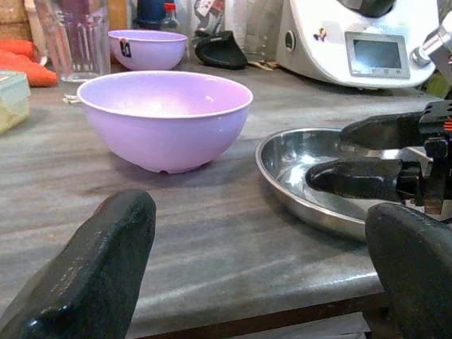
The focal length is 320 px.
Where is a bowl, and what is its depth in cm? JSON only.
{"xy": [168, 121], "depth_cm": 21.4}
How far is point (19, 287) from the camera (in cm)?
16.5
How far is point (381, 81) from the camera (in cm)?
55.8
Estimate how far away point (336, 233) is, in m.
0.208
